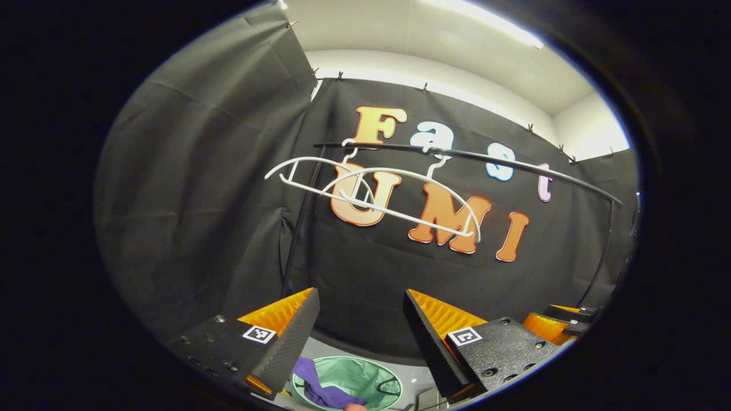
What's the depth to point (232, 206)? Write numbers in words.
Five hundred twenty-three millimetres

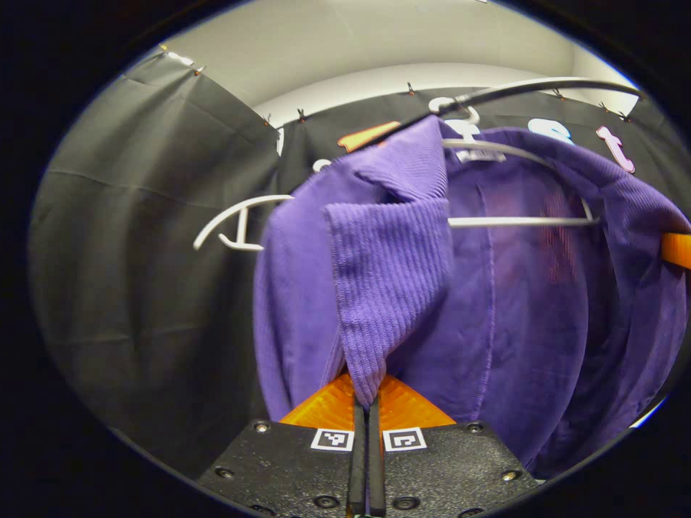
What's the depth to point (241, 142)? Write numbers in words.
Seven hundred sixty-nine millimetres

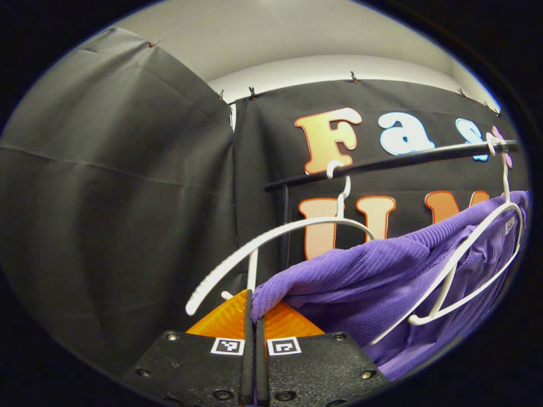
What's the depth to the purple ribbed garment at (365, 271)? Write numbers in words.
One hundred six millimetres

